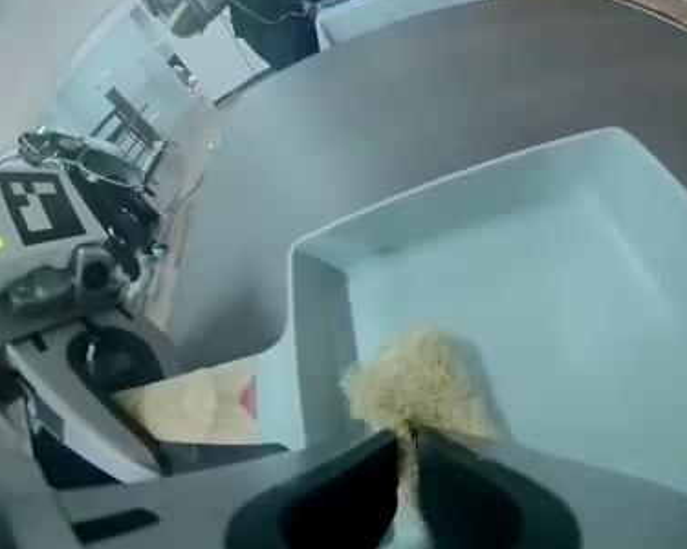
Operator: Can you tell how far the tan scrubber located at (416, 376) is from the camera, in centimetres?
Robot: Looks like 11.1 centimetres.
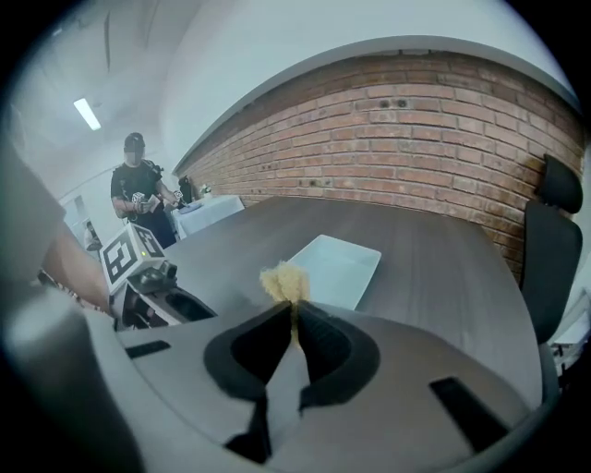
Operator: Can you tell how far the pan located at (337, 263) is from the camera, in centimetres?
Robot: Looks like 31.9 centimetres.
